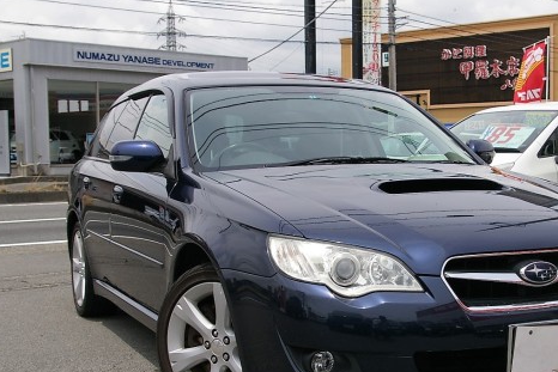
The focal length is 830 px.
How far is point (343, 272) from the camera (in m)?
2.473
